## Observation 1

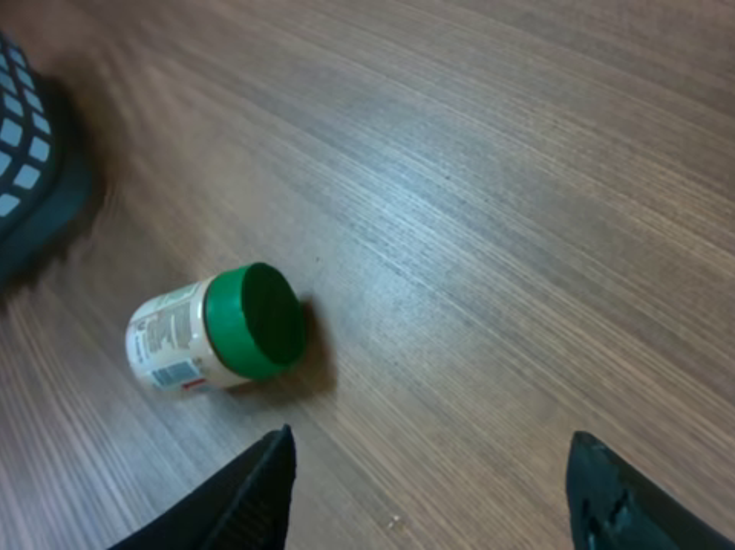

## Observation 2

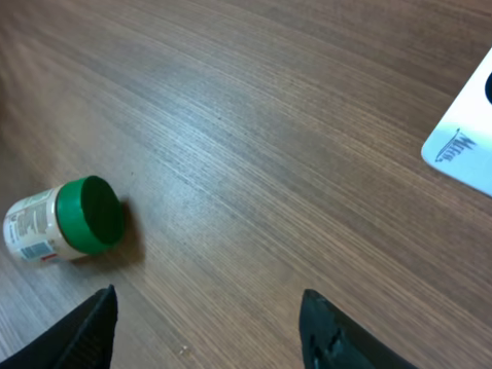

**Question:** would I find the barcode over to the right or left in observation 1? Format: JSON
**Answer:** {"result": "left"}

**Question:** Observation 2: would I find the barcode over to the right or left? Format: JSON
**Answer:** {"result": "left"}

